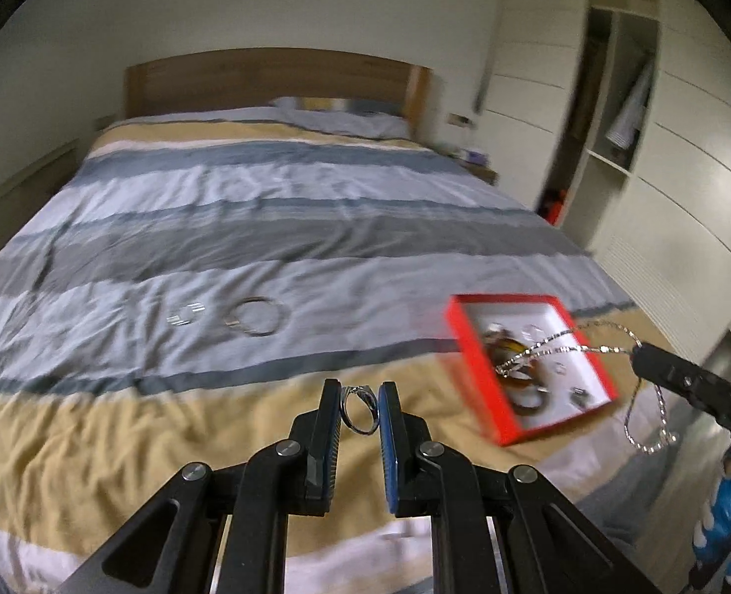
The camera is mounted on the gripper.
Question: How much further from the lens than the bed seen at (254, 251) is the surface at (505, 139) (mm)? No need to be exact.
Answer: 1227 millimeters

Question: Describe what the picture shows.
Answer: A black gripper holds a silver ring over a striped bedspread, with a red-rimmed box of jewelry nearby and another gripper at the right holding a chain.

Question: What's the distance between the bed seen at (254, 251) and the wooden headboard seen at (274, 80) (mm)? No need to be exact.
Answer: 1502 millimeters

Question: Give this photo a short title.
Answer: Gripper holding a ring

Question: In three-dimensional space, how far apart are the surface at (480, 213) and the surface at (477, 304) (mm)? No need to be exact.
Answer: 449 millimeters

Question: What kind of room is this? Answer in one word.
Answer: Bedroom

